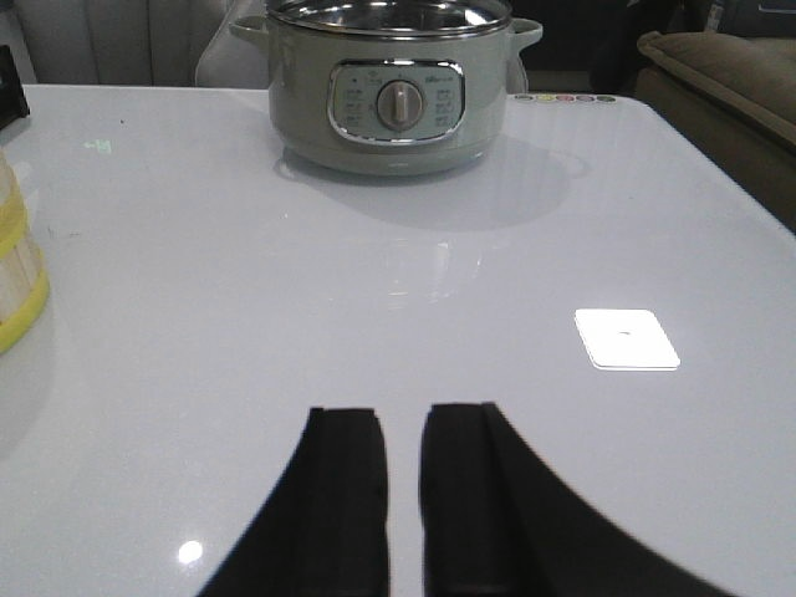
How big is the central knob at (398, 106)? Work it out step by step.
Real size ≈ 4.1 cm
Opposite edges: (382, 122), (417, 88)
Size in the image = √((417 − 382)² + (122 − 88)²) = 49 px
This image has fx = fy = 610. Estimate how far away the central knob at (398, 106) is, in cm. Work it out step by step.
Depth = focal length × real size / size in the image = 610 × 4.1 / 49 = 51.0 cm
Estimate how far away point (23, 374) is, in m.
0.36
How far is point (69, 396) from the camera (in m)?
0.35
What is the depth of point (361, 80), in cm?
52.2
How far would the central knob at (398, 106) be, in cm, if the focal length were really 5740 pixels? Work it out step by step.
Depth = focal length × real size / size in the image = 5740 × 4.1 / 49 = 480.3 cm
